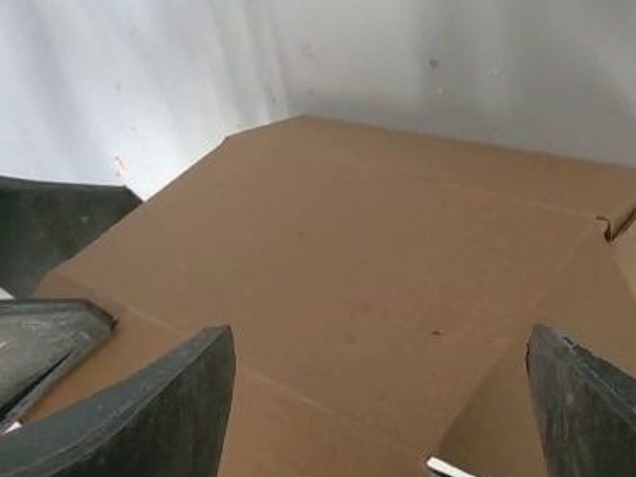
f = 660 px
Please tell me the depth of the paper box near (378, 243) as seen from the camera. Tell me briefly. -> About 21.1cm from the camera.
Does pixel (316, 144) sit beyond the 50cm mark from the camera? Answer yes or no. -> no
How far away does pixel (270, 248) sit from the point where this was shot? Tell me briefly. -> Close to 22.6cm.
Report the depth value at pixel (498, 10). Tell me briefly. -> Depth: 24.1cm.
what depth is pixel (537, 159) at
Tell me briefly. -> It's 24.8cm away.
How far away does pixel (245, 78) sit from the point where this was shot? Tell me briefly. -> 36.3cm.
